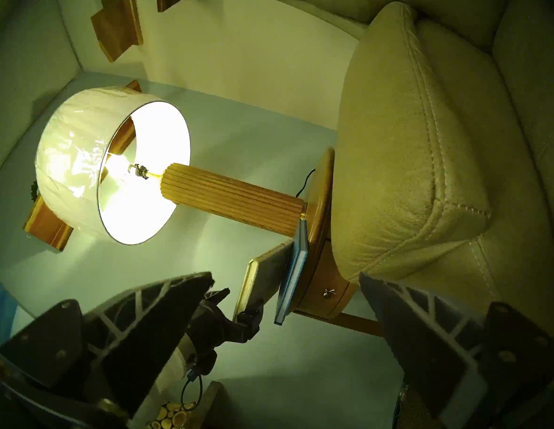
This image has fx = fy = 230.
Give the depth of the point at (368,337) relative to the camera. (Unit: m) 0.90
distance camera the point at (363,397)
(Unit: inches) 31
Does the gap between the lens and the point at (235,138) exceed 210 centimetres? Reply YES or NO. NO
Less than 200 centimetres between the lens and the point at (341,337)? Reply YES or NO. YES
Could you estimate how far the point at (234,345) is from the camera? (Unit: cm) 84
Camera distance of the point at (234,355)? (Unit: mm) 825
